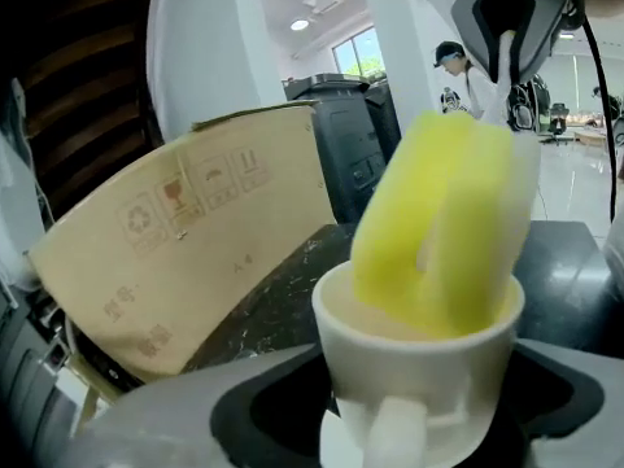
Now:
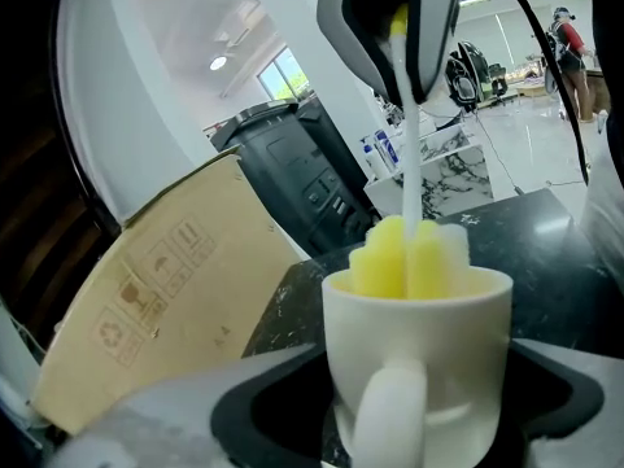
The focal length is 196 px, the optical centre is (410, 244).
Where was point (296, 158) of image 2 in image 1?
[352, 134]
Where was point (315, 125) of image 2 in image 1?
[378, 110]
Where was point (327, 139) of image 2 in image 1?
[385, 126]
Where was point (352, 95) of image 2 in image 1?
[421, 92]
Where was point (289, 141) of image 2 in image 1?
[351, 117]
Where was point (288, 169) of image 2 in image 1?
[342, 141]
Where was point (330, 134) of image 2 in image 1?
[388, 122]
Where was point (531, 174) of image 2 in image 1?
[564, 219]
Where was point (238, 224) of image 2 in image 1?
[294, 170]
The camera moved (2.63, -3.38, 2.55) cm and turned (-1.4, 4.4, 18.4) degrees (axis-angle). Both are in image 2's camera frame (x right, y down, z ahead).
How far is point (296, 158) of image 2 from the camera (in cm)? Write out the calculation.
In image 1: (352, 134)
Lens distortion: too large to triangulate
Estimated depth ≈ 80.5 cm
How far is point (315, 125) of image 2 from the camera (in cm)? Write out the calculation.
In image 1: (378, 110)
Lens distortion: too large to triangulate
Estimated depth ≈ 106.9 cm
